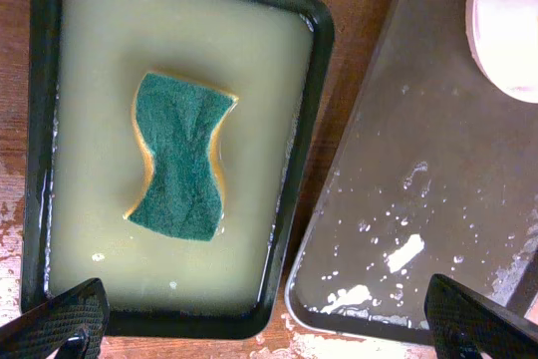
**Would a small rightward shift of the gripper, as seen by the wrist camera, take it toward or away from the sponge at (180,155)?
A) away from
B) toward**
A

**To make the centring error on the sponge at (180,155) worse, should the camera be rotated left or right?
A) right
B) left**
A

